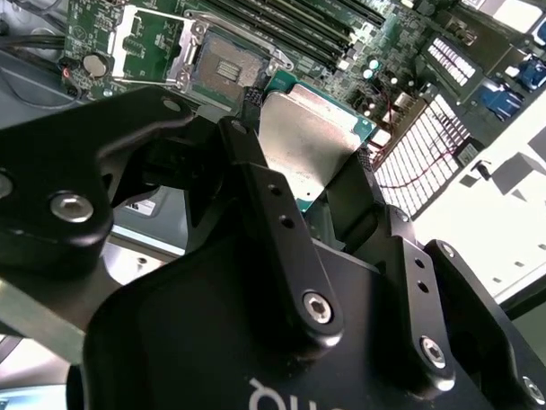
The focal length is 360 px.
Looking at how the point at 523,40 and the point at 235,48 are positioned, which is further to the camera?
the point at 235,48

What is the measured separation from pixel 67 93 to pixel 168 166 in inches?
12.05

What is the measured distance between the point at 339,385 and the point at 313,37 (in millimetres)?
297

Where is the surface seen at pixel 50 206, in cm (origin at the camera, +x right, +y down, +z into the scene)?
(-3.9, 0.0, 6.3)

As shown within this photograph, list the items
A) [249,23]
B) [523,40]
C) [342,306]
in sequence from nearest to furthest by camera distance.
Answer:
[342,306] < [523,40] < [249,23]

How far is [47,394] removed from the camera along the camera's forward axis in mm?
372

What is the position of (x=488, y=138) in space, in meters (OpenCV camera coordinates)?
(0.126, -0.039, 0.205)

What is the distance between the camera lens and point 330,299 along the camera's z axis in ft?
0.235

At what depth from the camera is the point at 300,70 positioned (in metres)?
0.324

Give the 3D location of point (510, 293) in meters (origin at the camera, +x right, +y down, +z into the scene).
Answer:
(0.366, 0.136, 0.538)

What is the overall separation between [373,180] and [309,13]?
0.687ft

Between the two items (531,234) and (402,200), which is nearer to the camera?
(402,200)

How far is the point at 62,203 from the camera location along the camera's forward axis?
64mm

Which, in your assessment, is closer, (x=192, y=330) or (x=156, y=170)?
(x=192, y=330)

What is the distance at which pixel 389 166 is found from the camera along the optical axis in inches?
12.58

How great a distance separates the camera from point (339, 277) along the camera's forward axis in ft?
0.296

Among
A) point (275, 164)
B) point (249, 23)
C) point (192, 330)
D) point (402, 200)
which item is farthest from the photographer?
point (249, 23)

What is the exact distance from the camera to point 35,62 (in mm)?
346

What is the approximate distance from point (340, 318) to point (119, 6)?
33.0 centimetres

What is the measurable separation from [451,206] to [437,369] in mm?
176

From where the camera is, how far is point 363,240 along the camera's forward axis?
13.2 centimetres

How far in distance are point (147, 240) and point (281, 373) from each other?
21.9cm

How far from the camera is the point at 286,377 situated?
0.203 feet
